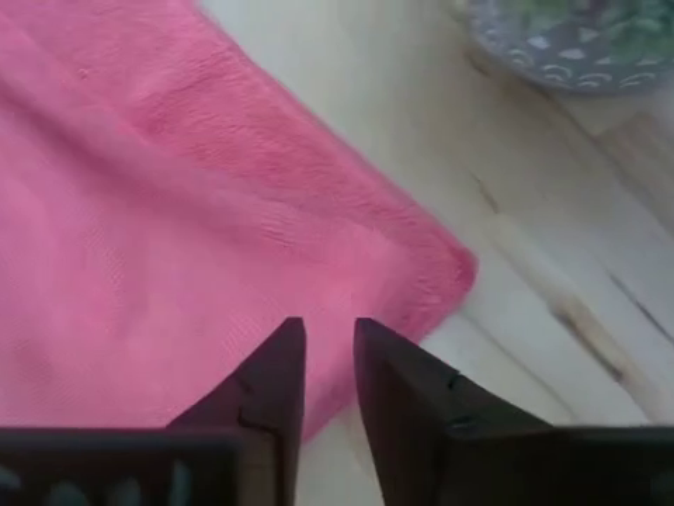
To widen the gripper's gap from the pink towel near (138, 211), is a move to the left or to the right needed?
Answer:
Right.
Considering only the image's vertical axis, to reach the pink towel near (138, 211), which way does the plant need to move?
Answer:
Down.
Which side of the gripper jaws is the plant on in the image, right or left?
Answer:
Right.
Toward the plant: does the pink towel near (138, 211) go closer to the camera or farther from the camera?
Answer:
Closer.
